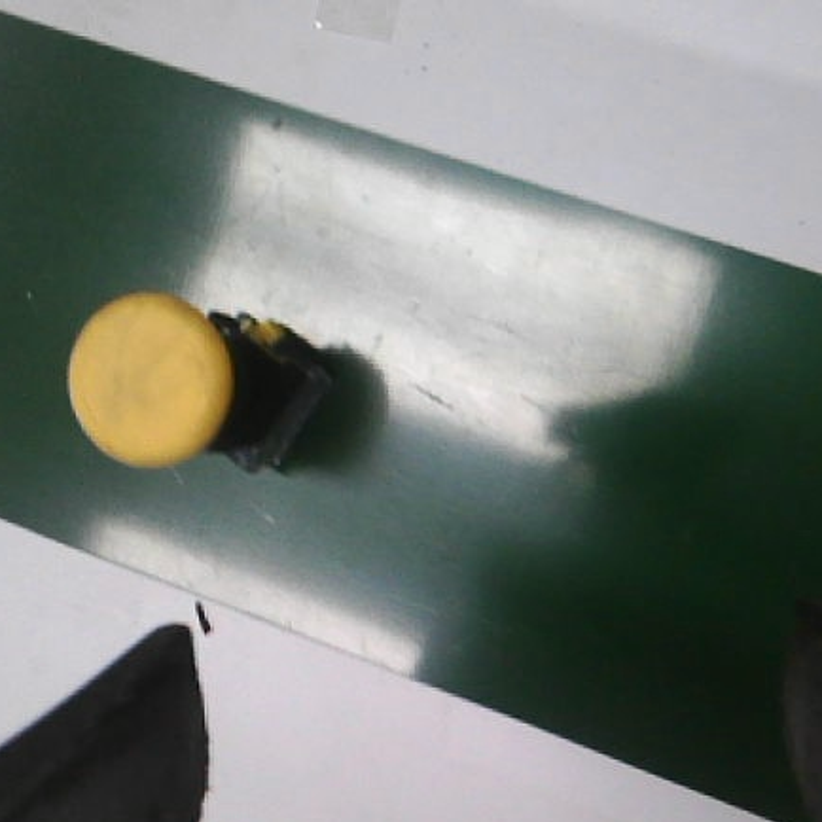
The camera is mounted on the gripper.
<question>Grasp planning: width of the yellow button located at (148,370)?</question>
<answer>I'd put it at 3.6 centimeters.</answer>
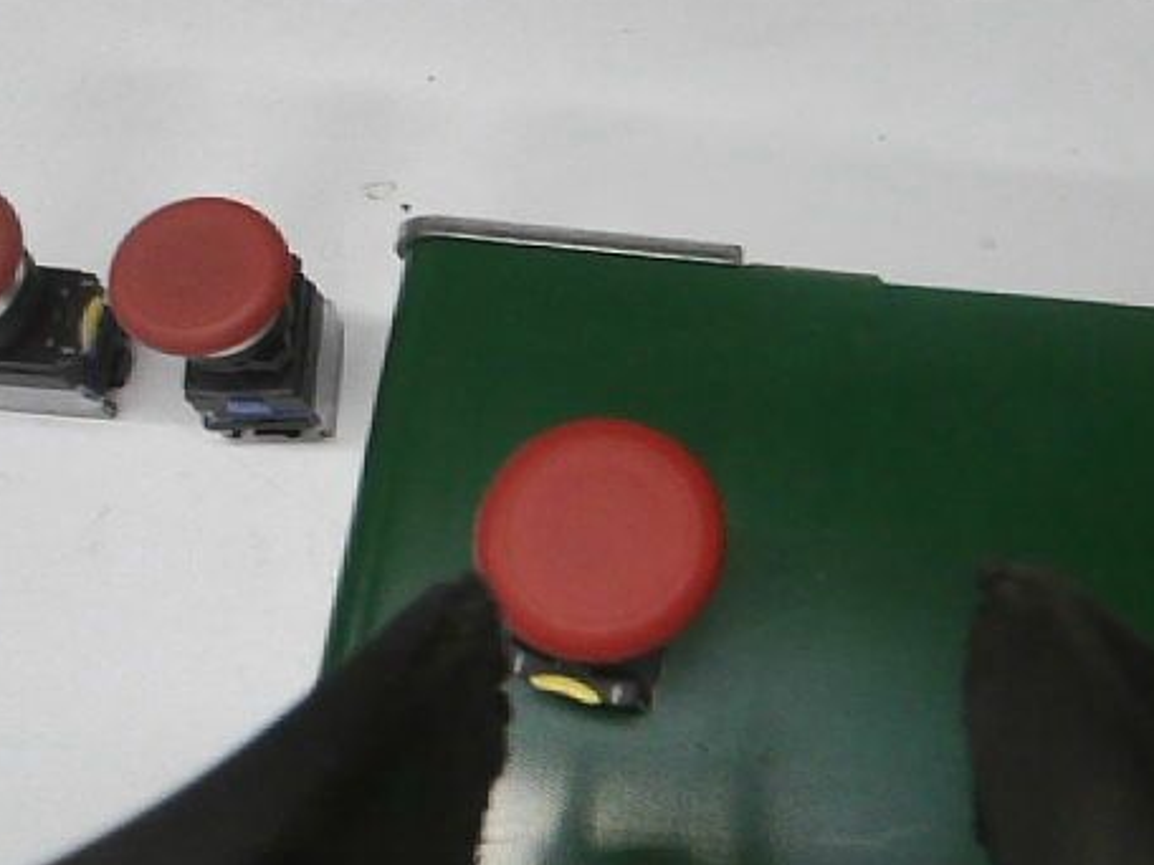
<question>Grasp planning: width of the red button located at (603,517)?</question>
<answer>I'd put it at 4.1 centimeters.</answer>
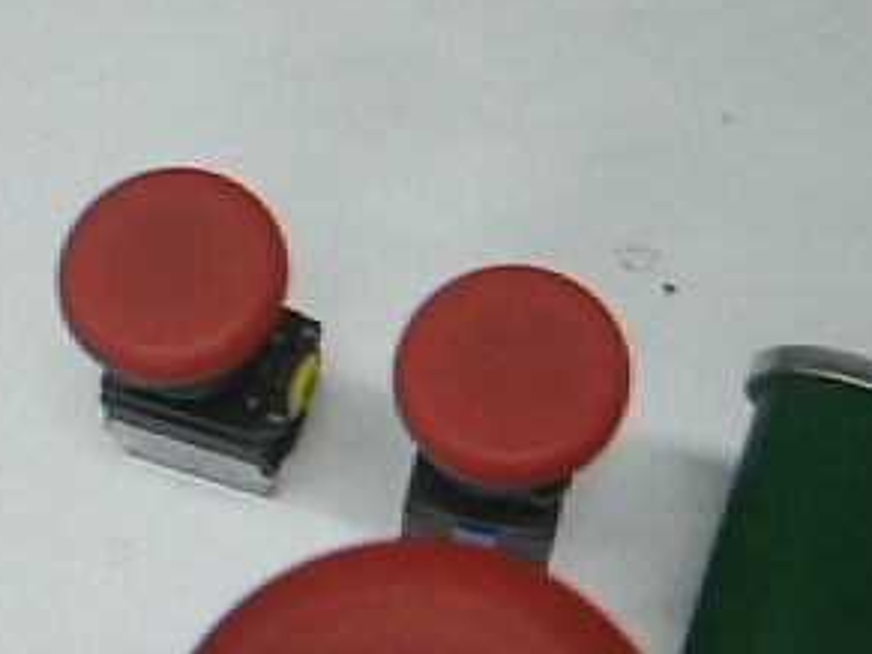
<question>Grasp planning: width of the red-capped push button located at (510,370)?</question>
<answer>I'd put it at 3.7 centimeters.</answer>
